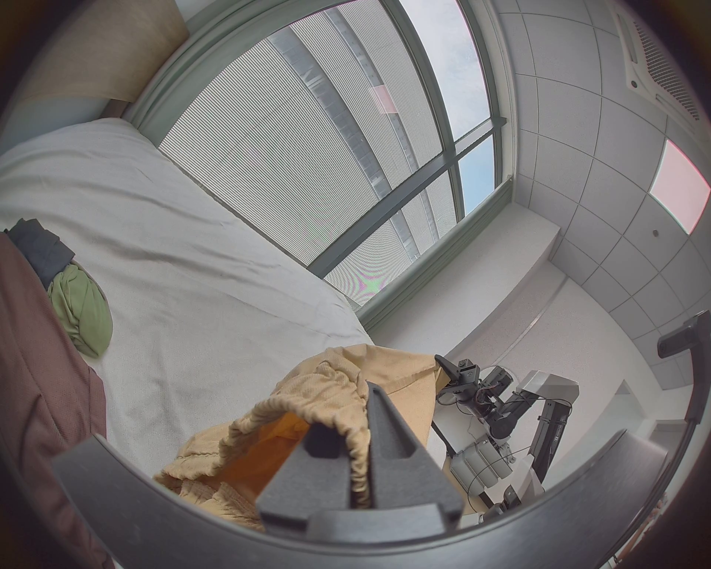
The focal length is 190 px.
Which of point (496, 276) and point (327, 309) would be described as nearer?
point (327, 309)

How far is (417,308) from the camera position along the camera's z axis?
219.7 cm

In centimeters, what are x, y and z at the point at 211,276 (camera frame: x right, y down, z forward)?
(-39.3, -2.1, 45.0)

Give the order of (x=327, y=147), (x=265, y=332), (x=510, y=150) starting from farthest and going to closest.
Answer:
(x=510, y=150)
(x=327, y=147)
(x=265, y=332)

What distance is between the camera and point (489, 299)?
185.8 cm

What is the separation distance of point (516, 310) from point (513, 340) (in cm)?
42.7

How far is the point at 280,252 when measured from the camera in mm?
1157

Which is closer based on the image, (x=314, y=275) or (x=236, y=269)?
(x=236, y=269)

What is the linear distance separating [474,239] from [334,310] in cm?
208.0

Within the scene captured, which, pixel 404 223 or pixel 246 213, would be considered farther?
pixel 404 223

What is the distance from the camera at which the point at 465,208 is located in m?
2.073

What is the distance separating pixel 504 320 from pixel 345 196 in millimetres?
2596

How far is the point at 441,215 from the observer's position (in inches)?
74.18

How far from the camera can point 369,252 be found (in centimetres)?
169.6

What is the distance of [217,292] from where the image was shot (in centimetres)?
43.7

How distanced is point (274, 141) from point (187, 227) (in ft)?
2.517

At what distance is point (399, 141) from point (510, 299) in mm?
2170

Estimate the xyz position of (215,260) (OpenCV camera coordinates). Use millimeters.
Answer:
(-431, -74, 511)

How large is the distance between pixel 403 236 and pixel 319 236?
2.646 ft

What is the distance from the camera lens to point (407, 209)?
1599 mm

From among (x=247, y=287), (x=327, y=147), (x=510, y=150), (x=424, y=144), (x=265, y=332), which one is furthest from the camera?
(x=510, y=150)

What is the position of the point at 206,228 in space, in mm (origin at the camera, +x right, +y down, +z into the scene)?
(-540, -203, 572)

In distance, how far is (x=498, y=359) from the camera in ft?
6.854
